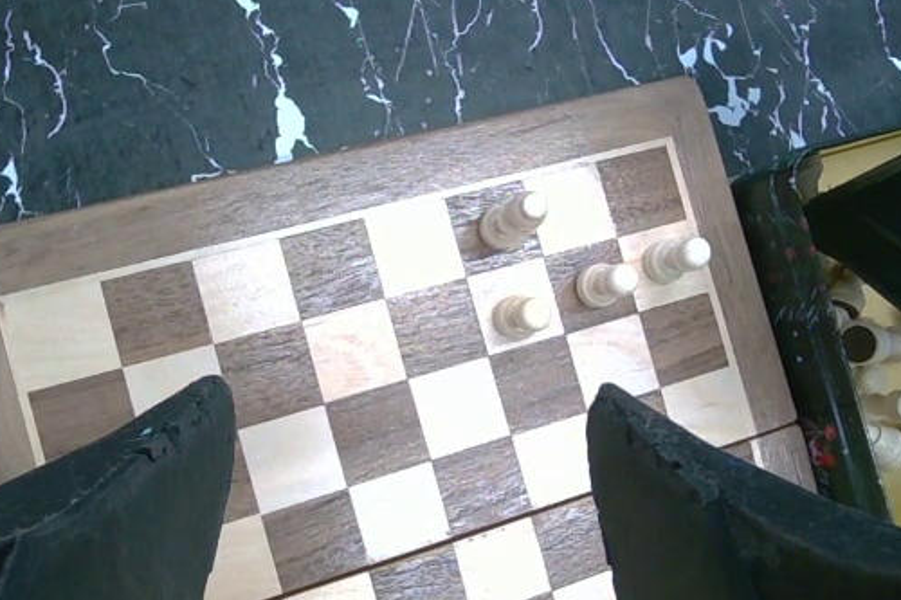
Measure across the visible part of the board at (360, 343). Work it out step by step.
Actual span ≈ 14.3 cm
Endpoints: (319, 159), (409, 557)
Apparent span = √((409 - 319)² + (557 - 159)²) = 408 px
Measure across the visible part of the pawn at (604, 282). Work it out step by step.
Actual span ≈ 2.2 cm
Endpoints: (579, 296), (633, 268)
Apparent span = √((633 - 579)² + (296 - 268)²) = 61 px
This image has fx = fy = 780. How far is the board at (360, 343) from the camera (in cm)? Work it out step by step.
Distance = focal length · actual span / apparent span = 780 · 14.3 / 408 = 27.3 cm
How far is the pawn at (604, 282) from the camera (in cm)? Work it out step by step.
Distance = focal length · actual span / apparent span = 780 · 2.2 / 61 = 28.1 cm
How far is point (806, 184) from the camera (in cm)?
31.4
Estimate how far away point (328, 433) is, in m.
0.269
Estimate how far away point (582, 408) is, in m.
0.287
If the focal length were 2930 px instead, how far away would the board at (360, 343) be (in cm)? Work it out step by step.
Distance = focal length · actual span / apparent span = 2930 · 14.3 / 408 = 102.7 cm
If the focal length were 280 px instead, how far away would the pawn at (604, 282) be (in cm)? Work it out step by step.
Distance = focal length · actual span / apparent span = 280 · 2.2 / 61 = 10.1 cm
